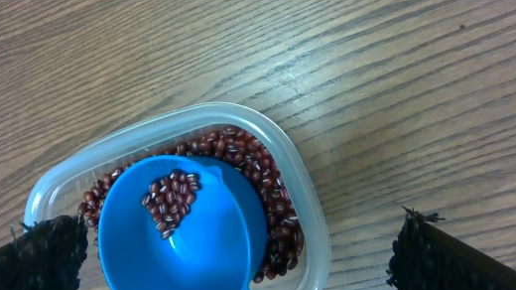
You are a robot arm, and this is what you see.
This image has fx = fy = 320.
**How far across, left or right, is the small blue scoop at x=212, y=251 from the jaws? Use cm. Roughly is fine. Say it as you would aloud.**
left: two centimetres

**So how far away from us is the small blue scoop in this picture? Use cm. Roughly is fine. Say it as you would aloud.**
twenty centimetres

